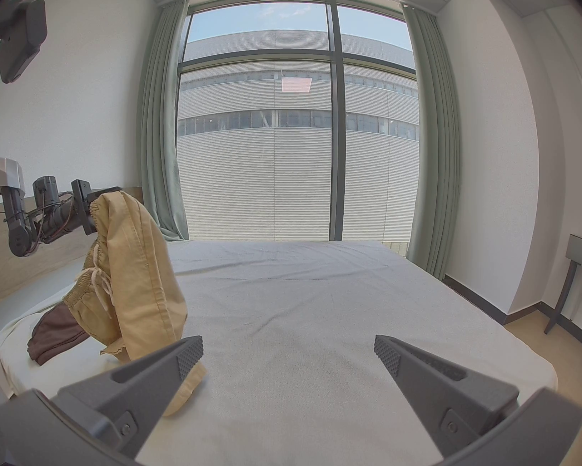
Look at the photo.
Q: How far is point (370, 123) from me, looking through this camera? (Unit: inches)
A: Approximately 54.0 in.
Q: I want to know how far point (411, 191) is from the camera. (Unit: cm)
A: About 147.2 cm.
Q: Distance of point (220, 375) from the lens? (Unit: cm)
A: Roughly 32.8 cm from the viewpoint.
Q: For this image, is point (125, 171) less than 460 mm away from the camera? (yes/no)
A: No.
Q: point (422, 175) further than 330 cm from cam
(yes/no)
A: No.
